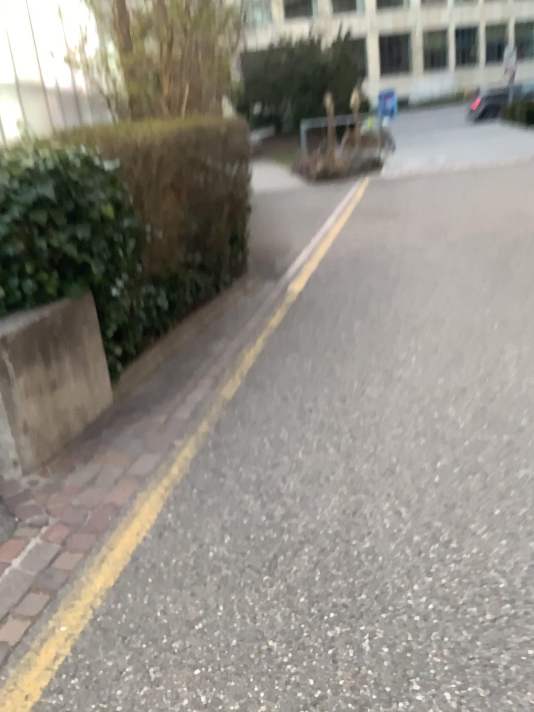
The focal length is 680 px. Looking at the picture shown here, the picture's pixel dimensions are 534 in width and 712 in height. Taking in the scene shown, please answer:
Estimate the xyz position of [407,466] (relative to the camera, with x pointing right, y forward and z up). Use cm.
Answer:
(56, 275, -44)

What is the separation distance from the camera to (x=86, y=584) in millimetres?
2316

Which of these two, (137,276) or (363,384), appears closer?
(363,384)

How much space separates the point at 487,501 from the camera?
2.45 metres

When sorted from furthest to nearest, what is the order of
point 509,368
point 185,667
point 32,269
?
point 509,368 → point 32,269 → point 185,667

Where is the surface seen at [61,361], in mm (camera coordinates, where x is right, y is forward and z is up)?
(-1011, 3350, -29)

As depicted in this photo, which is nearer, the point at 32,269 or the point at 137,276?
the point at 32,269

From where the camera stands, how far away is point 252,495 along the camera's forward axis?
273cm

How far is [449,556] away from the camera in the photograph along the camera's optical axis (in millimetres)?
2206

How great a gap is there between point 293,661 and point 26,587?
0.99 metres

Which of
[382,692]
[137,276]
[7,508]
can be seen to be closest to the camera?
[382,692]

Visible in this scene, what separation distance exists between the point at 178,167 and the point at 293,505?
2.71 metres

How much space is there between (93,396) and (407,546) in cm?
195

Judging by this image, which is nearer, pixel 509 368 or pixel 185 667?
pixel 185 667

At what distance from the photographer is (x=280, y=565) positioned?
2284mm

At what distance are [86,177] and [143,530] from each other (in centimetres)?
187

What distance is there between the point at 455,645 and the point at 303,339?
2.70 metres

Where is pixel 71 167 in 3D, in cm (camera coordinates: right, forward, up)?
(-99, 342, 95)

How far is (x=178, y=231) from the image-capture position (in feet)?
15.5

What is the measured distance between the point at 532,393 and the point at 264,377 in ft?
4.67

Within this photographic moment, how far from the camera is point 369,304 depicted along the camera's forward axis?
486cm

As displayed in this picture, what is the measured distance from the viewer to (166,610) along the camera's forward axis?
2.15m

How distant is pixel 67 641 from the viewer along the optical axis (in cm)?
208
